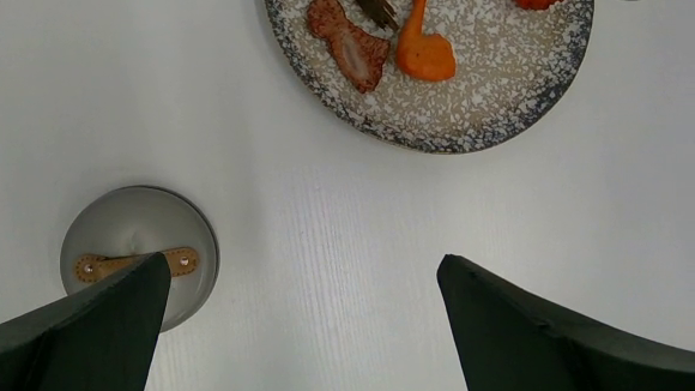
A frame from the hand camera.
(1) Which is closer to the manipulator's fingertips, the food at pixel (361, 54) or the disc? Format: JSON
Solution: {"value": "disc"}
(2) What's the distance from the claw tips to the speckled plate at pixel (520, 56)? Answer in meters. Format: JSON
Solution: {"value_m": 0.326}
